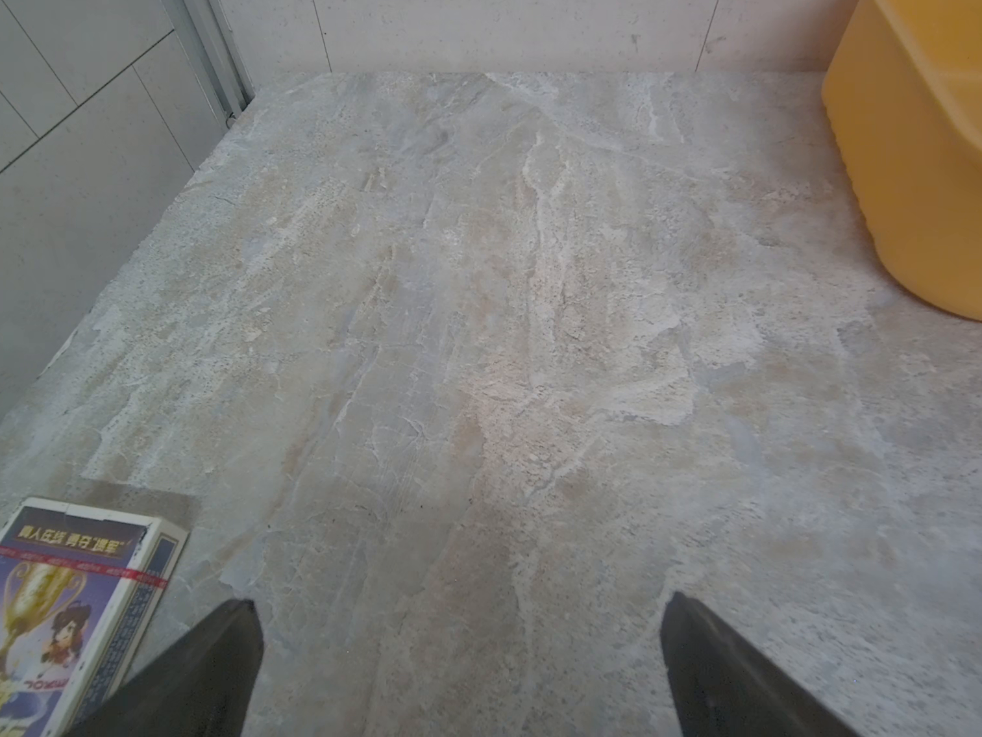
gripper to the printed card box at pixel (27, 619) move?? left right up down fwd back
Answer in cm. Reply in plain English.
You'd move 13.9 cm to the left, 4.2 cm down and 2.7 cm forward.
